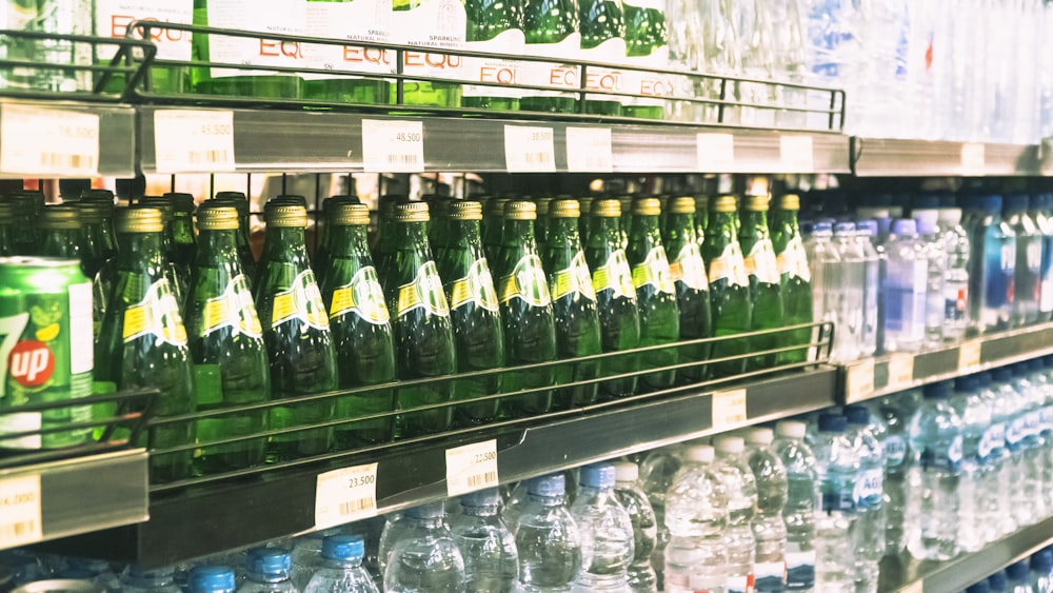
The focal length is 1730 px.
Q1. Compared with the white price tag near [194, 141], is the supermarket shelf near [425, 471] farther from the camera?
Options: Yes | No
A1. Yes

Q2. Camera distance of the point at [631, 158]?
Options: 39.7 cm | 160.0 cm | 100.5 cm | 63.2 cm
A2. 160.0 cm

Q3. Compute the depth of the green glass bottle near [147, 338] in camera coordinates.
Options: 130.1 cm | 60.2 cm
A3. 130.1 cm

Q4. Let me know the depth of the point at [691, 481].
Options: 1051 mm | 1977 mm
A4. 1977 mm

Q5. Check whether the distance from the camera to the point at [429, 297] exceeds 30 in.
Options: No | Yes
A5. Yes

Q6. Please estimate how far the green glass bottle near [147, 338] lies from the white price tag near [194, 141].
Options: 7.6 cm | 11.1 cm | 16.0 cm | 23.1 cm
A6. 16.0 cm

